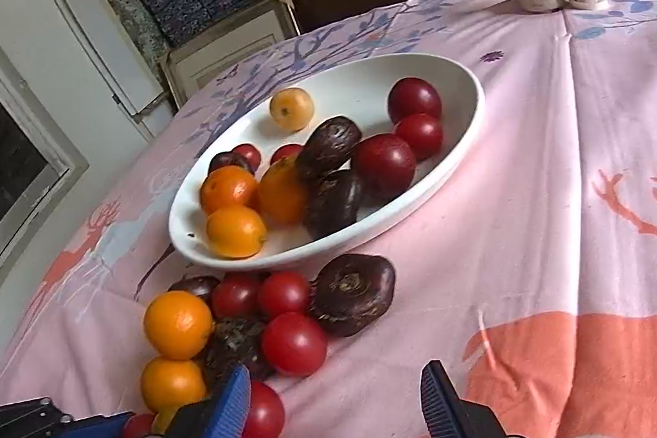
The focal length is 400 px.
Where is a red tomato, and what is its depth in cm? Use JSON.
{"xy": [293, 341], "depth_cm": 17.8}
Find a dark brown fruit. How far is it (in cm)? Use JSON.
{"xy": [353, 288], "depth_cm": 18.9}
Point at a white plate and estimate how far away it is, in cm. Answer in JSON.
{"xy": [353, 88], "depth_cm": 35.4}
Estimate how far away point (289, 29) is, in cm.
117.9
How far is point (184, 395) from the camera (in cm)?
18.7
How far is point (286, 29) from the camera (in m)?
1.18
